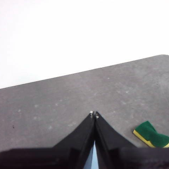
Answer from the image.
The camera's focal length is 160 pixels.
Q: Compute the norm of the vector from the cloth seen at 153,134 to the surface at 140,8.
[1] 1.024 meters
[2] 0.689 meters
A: 2
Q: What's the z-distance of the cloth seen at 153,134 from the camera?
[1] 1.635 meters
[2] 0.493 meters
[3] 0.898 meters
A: 2
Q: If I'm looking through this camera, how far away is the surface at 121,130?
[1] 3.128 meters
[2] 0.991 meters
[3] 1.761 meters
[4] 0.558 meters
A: 4
